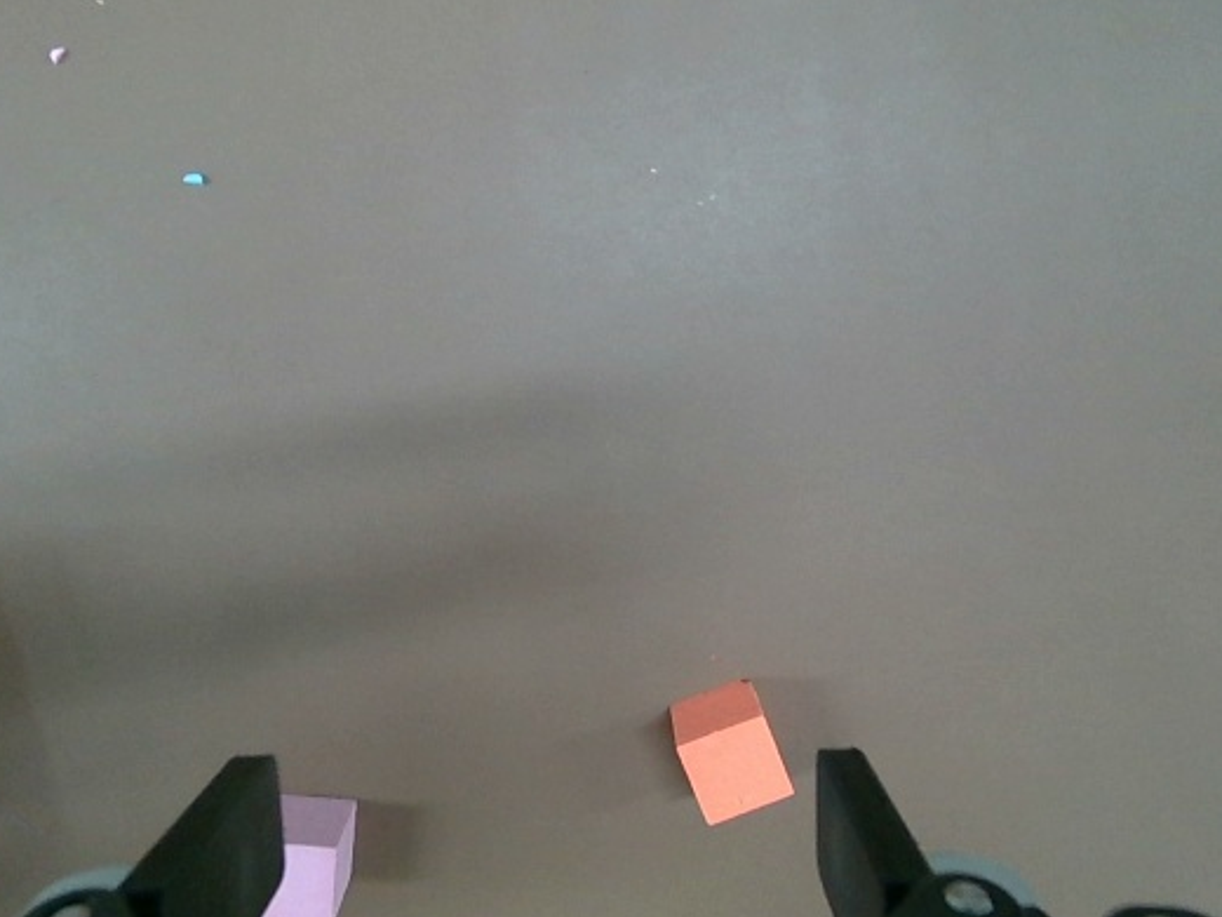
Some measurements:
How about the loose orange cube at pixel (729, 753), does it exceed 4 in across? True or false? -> false
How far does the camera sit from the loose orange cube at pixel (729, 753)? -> ~57.9 cm
